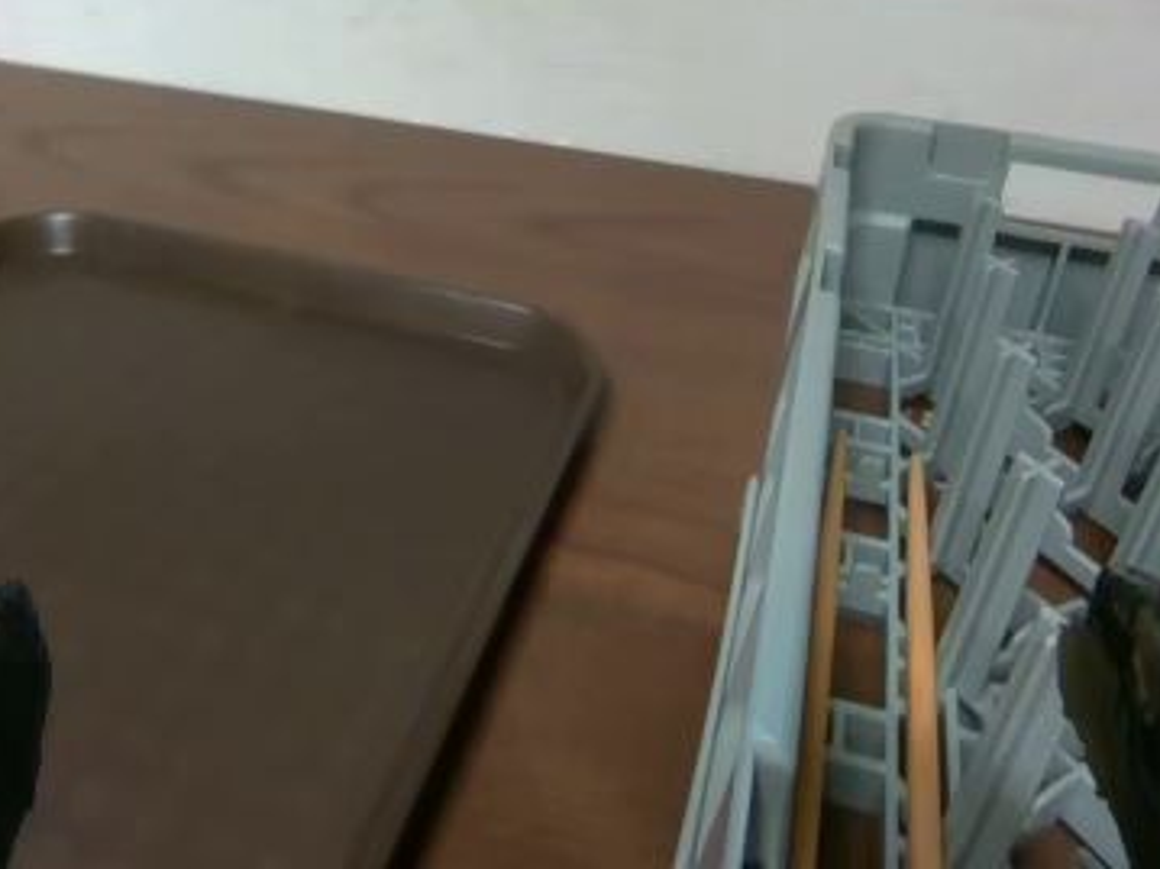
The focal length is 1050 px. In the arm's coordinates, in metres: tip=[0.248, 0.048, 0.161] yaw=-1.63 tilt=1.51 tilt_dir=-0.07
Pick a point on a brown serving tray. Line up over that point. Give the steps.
Brown serving tray: at (237, 437)
Spot straight below the gripper: below the picture
Gap right in the picture ≈ -0.104 m
Gap up in the picture ≈ 0.239 m
Picture right, in the arm's axes = (cos(yaw), sin(yaw)) = (cos(-1.63), sin(-1.63)) = (-0.059, -0.998)
Picture up, in the arm's axes = (-sin(yaw), cos(yaw)) = (0.998, -0.059)
Move = gap right × picture right + gap up × picture up = -0.104 × (-0.059, -0.998) + 0.239 × (0.998, -0.059) = (0.245, 0.090) m
Target = tip + move = (0.248, 0.048) + (0.245, 0.090) = (0.493, 0.138) m
Distance to move = √(0.245² + 0.090²) = 0.261 m
Lined up already (within 0.02 m)? 0.261 ≥ 0.02, so no
